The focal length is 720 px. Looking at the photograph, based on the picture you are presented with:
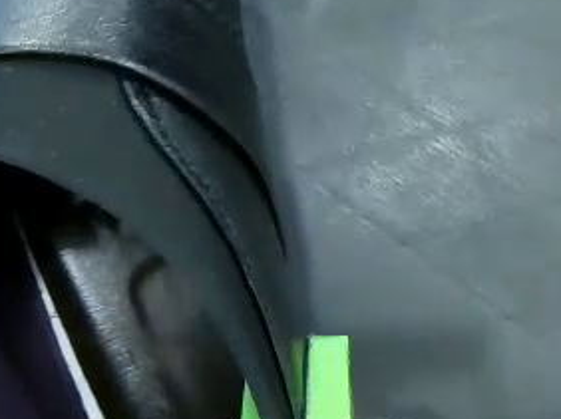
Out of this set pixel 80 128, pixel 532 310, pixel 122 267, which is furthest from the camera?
pixel 532 310

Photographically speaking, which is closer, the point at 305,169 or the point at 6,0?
the point at 6,0

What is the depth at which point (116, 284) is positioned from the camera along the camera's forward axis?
0.475ft

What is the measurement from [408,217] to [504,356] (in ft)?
0.182

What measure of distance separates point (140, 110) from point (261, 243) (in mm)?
30

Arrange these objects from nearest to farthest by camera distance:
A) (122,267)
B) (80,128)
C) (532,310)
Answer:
(80,128)
(122,267)
(532,310)

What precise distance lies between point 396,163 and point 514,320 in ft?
0.211

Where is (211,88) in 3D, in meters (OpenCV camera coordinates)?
(-0.011, -0.020, 0.116)

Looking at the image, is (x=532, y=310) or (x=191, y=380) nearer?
(x=191, y=380)

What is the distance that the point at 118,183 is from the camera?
10.0 cm

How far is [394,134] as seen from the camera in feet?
0.768

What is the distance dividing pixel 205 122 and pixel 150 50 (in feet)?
0.047

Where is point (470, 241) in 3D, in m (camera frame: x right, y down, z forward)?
(0.061, 0.010, 0.229)

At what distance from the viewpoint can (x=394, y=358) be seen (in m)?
0.230

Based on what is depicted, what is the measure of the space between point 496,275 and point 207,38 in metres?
0.144

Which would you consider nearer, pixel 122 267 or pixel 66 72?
pixel 66 72

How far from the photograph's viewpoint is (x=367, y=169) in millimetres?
235

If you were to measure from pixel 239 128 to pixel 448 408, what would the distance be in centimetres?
14.6

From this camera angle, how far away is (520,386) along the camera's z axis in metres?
0.222

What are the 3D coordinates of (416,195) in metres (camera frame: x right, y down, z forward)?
(0.044, -0.004, 0.232)

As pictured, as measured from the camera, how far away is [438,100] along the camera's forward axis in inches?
9.17

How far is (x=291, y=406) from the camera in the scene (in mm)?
114

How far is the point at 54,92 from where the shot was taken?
0.101 metres
